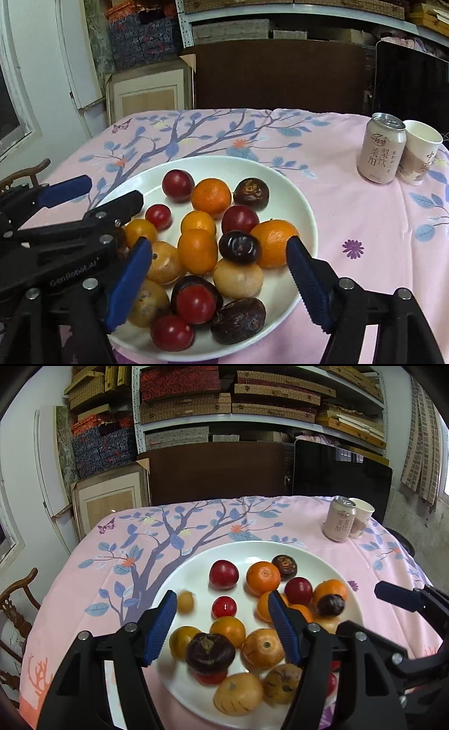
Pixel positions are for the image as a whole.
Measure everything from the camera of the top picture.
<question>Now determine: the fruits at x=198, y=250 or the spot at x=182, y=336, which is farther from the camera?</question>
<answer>fruits at x=198, y=250</answer>
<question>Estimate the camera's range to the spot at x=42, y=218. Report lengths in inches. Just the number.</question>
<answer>10.9</answer>
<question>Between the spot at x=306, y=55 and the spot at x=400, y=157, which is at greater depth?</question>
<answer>spot at x=306, y=55</answer>
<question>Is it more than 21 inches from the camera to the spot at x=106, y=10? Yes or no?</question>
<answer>yes</answer>
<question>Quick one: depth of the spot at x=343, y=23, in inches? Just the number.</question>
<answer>28.8</answer>
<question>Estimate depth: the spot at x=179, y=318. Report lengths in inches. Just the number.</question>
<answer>5.2</answer>
